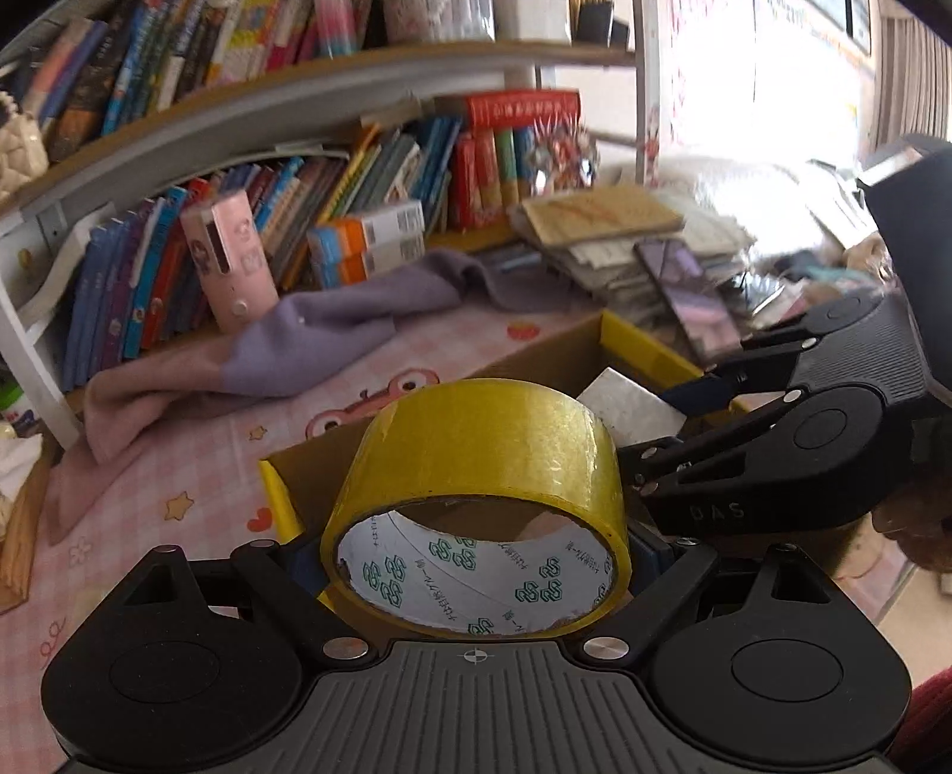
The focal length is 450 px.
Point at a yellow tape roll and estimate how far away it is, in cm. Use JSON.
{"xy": [491, 455], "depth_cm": 9.7}
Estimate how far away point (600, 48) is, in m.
0.463
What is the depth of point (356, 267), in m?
0.521
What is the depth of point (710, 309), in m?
0.424
